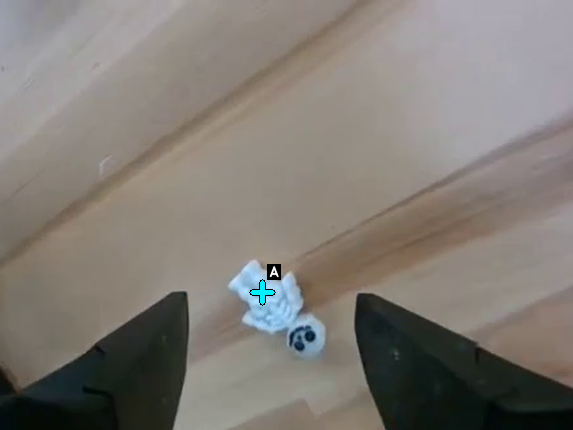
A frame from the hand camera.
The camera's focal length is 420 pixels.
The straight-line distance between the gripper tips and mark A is 3.1 cm.
